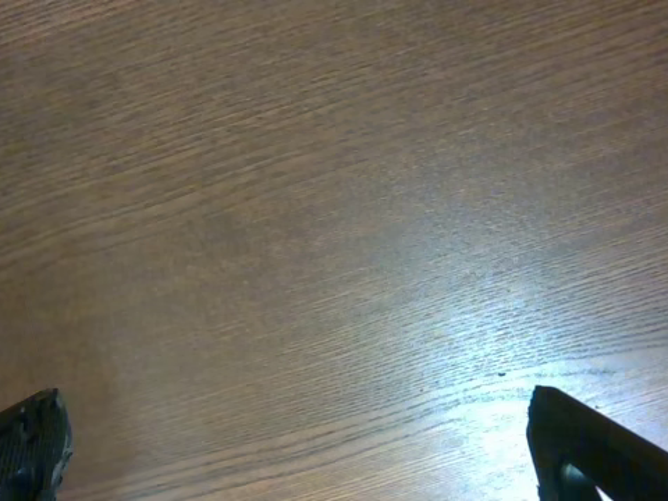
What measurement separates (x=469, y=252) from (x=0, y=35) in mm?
259

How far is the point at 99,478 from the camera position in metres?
0.256

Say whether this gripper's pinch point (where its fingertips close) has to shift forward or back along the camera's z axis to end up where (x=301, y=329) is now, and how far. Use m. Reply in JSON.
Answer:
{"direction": "forward", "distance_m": 0.159}

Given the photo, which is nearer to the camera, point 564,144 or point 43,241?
point 43,241

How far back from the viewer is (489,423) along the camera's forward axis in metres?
0.288

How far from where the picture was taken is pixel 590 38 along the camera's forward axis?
0.788ft

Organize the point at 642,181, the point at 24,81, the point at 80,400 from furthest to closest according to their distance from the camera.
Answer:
1. the point at 642,181
2. the point at 80,400
3. the point at 24,81

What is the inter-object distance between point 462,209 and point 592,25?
0.110 m

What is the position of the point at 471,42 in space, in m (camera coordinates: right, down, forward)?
(0.067, -0.103, 0.231)

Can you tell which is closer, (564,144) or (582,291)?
(564,144)

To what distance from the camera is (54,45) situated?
199mm

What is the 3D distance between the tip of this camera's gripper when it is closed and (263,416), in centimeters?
18.3

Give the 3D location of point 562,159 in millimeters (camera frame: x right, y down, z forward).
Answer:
(121, -49, 254)

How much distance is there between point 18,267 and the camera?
0.721 feet

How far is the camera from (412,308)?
26.1cm

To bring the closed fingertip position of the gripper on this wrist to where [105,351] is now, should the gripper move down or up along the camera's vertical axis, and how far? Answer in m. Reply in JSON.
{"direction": "down", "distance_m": 0.022}

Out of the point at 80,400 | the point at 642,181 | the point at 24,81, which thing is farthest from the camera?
the point at 642,181

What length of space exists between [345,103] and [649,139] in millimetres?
166

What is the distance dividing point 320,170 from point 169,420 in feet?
0.550

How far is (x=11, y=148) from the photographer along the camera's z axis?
20.6 cm

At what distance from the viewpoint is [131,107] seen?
0.211 meters

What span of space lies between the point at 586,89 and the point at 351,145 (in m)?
0.126

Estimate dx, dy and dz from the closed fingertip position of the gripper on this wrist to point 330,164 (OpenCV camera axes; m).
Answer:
(0.008, -0.079, 0.140)

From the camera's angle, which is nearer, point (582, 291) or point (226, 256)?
point (226, 256)

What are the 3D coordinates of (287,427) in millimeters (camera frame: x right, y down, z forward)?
(-28, 106, 267)

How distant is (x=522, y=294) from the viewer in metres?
0.270

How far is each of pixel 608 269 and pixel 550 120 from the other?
3.72 inches
